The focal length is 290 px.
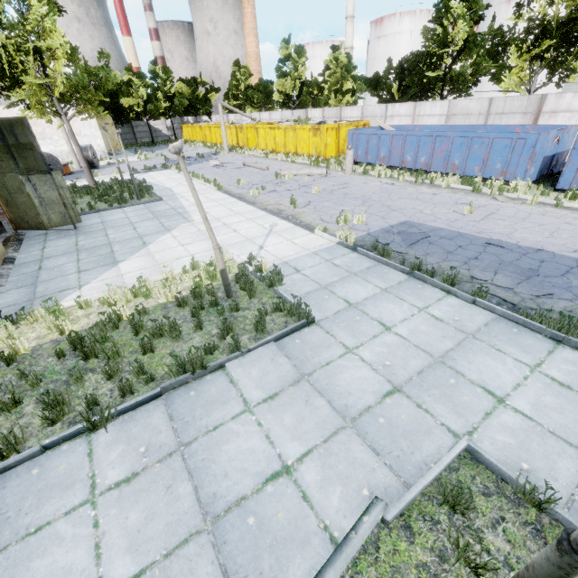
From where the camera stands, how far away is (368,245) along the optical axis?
28.9 ft

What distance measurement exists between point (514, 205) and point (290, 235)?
360 inches

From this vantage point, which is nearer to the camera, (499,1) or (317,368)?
(317,368)

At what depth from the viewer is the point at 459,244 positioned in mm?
8656

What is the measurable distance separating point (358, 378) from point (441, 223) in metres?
8.00

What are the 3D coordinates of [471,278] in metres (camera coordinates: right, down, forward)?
(4.40, -0.25, 6.96)

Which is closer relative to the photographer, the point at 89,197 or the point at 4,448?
the point at 4,448

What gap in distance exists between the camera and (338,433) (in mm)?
3830

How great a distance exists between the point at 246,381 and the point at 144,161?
32767mm

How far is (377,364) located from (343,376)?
2.11 feet

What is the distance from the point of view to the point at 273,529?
2.98 m

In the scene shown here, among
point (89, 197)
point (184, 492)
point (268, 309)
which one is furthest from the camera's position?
point (89, 197)

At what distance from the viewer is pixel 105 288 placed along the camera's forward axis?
7488 mm

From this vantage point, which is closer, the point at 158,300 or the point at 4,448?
the point at 4,448

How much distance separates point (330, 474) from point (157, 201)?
15.3 meters

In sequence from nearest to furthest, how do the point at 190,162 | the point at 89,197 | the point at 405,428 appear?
the point at 405,428, the point at 89,197, the point at 190,162

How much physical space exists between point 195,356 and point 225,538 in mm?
2399

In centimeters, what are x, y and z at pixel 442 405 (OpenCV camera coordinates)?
(218, 166, 409)

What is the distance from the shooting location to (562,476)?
3.26 metres

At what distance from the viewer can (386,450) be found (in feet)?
11.8

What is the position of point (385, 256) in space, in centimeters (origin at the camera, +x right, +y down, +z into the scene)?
(261, -89, 784)

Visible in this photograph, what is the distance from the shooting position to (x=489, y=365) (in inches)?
184

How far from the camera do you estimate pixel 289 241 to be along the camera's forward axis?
9531mm
